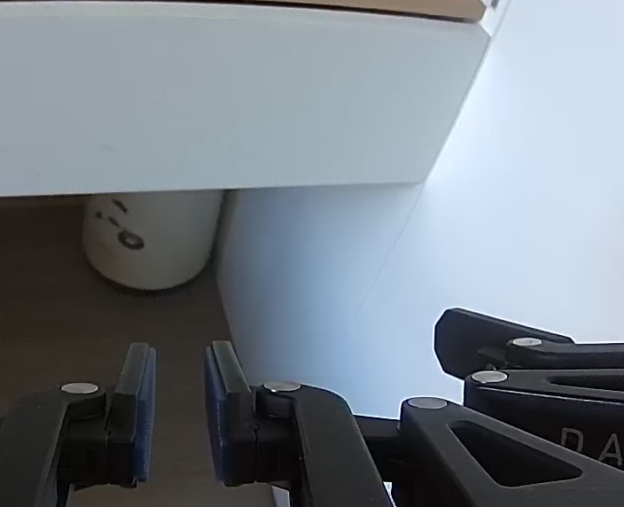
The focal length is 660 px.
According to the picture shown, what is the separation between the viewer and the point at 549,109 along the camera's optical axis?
45.3 centimetres

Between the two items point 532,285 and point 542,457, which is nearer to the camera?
point 542,457

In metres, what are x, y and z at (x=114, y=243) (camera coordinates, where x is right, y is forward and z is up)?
(-0.334, 1.091, 0.016)

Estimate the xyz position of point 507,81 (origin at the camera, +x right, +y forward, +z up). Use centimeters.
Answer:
(15.7, 49.1, 12.9)

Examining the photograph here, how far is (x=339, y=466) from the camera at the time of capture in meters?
0.082

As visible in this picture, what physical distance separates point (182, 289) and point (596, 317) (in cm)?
90.4

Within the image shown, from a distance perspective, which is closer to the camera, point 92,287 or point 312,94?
point 312,94

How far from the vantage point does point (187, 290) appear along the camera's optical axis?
3.994ft

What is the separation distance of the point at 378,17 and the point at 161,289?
0.811 meters

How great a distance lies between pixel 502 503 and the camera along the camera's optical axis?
7.2 cm

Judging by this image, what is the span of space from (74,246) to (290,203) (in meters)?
0.505

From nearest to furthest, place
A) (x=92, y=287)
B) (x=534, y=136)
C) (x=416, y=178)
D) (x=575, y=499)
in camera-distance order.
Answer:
(x=575, y=499) < (x=534, y=136) < (x=416, y=178) < (x=92, y=287)

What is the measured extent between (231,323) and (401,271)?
0.597m

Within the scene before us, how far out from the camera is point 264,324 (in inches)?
40.97

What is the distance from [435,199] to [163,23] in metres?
0.300

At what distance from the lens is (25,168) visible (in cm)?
46.9

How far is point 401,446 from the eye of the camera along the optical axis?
9.7 cm

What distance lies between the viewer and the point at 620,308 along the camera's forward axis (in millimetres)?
405

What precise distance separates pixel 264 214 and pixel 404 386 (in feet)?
1.406

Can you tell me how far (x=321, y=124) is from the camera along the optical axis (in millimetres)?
531

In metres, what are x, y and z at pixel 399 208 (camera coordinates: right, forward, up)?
(0.088, 0.660, 0.044)

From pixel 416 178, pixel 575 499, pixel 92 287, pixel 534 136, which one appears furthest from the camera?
pixel 92 287
